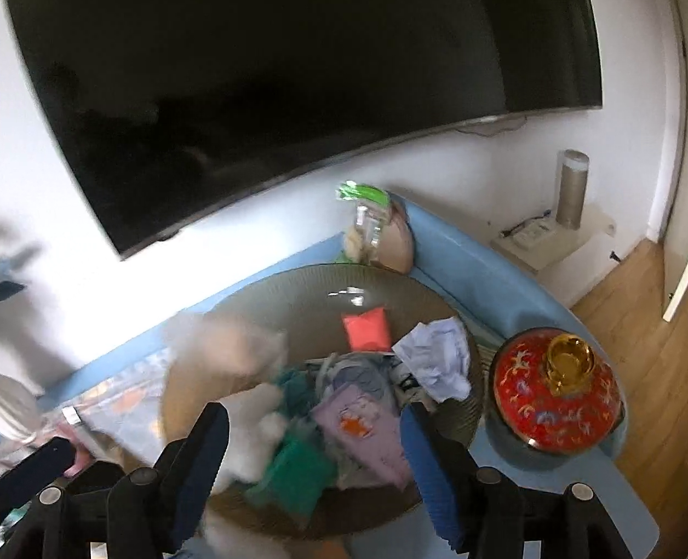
The z-distance from the camera to the green cloth at (x=294, y=474) is 7.8in.
The estimated depth of the orange packet at (x=366, y=329) from the camera is 13.2in.
The range from the camera to the red lid at (x=557, y=392) is 7.1in.
Looking at the purple pouch at (x=363, y=427) and the spot at (x=425, y=66), what sits nearer the lens is the purple pouch at (x=363, y=427).
